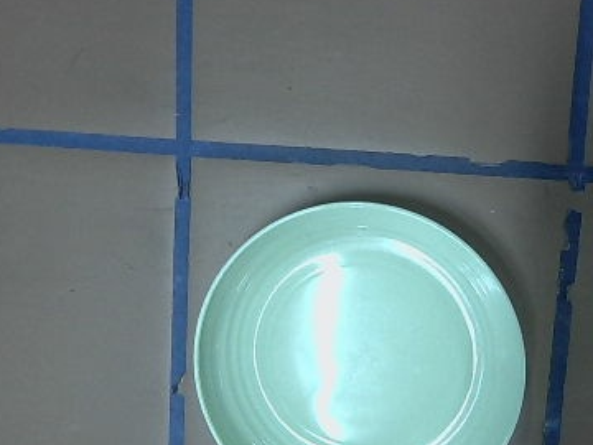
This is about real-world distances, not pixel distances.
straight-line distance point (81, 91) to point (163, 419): 8.6 inches
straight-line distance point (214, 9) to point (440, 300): 8.9 inches
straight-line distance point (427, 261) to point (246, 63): 6.5 inches
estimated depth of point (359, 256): 18.6 inches
